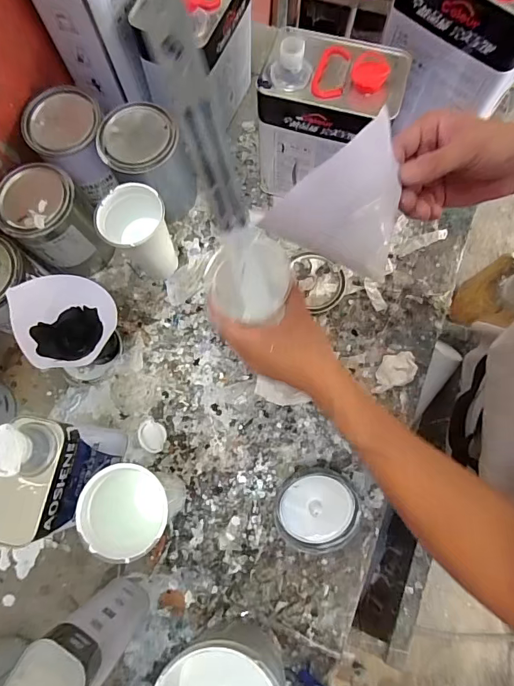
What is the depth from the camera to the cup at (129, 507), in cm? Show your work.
Edges: (76, 503), (183, 503)
Actual size parallel to the image plane ≈ 12.1 cm
Size in pixels = 183 − 76 = 107 px
Focal length ≈ 420 px
Distance from the camera = focal length × actual size ÷ size in pixels = 420 × 12.1 ÷ 107 = 47.5 cm
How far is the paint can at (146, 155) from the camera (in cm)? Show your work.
Edges: (110, 112), (187, 214)
Actual size parallel to the image plane ≈ 18.4 cm
Size in pixels = √((187 − 110)² + (214 − 112)²) = 128 px
Distance from the camera = focal length × actual size ÷ size in pixels = 420 × 18.4 ÷ 128 = 60.4 cm
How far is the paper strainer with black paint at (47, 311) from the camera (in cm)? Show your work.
Edges: (10, 322), (117, 322)
Actual size parallel to the image plane ≈ 13.4 cm
Size in pixels = 117 − 10 = 107 px
Distance from the camera = focal length × actual size ÷ size in pixels = 420 × 13.4 ÷ 107 = 52.6 cm
